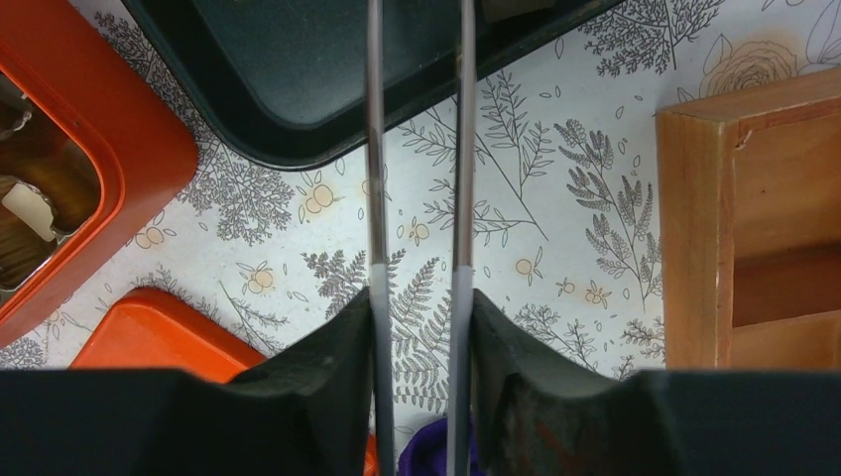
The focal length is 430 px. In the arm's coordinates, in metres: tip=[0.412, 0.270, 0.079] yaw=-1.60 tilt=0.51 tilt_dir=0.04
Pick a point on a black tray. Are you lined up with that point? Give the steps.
Black tray: pixel (264, 57)
Going straight down, the gripper lands at: (429, 227)
Gap right in the image ≈ -0.073 m
Gap up in the image ≈ 0.080 m
Image right, in the arm's axes = (cos(yaw), sin(yaw)) = (cos(-1.60), sin(-1.60)) = (-0.029, -1.000)
Image up, in the arm's axes = (-sin(yaw), cos(yaw)) = (1.000, -0.029)
Move = gap right × image right + gap up × image up = -0.073 × (-0.029, -1.000) + 0.080 × (1.000, -0.029) = (0.082, 0.071) m
Target = tip + move = (0.412, 0.270) + (0.082, 0.071) = (0.494, 0.341) m
Distance to move = √(0.082² + 0.071²) = 0.108 m
Lined up (within 0.02 m)? 0.108 ≥ 0.02, so no
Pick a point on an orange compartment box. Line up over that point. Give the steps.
Orange compartment box: pixel (62, 64)
Going straight down, the gripper lands at: (429, 227)
Gap right in the image ≈ -0.135 m
Gap up in the image ≈ 0.076 m
Image right, in the arm's axes = (cos(yaw), sin(yaw)) = (cos(-1.60), sin(-1.60)) = (-0.029, -1.000)
Image up, in the arm's axes = (-sin(yaw), cos(yaw)) = (1.000, -0.029)
Move = gap right × image right + gap up × image up = -0.135 × (-0.029, -1.000) + 0.076 × (1.000, -0.029) = (0.080, 0.133) m
Target = tip + move = (0.412, 0.270) + (0.080, 0.133) = (0.492, 0.403) m
Distance to move = √(0.080² + 0.133²) = 0.155 m
Lined up to begin with (within 0.02 m)? 0.155 ≥ 0.02, so no
